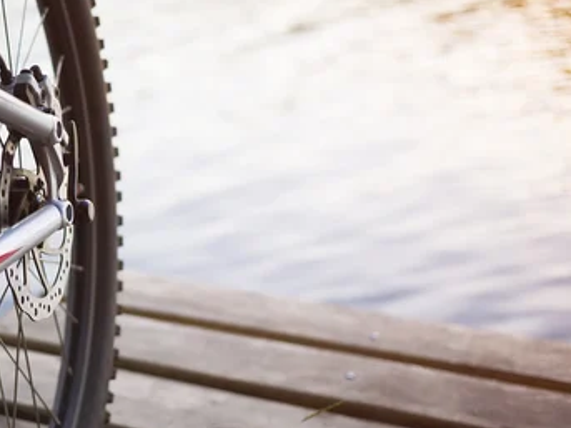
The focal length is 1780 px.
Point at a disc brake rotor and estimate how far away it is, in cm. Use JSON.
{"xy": [39, 260], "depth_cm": 152.4}
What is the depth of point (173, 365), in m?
2.05
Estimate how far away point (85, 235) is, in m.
1.66
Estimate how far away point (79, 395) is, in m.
1.68
